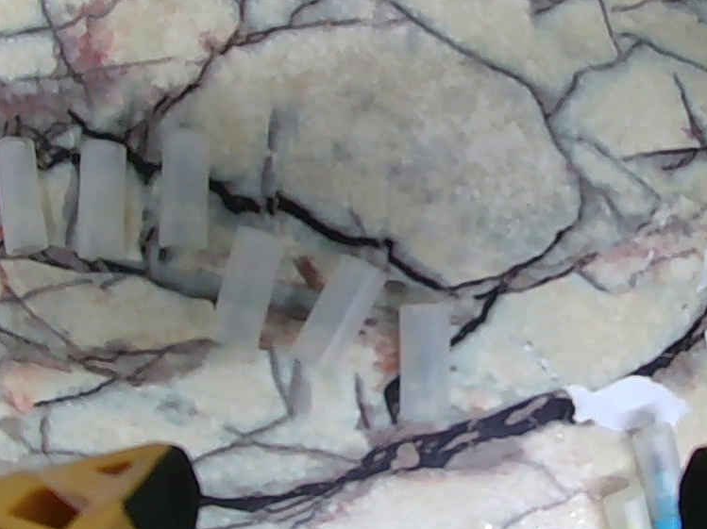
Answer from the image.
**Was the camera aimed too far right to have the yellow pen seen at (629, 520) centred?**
no

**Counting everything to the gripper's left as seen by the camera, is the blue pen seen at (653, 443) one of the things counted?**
no

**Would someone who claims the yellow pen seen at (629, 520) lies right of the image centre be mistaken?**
no

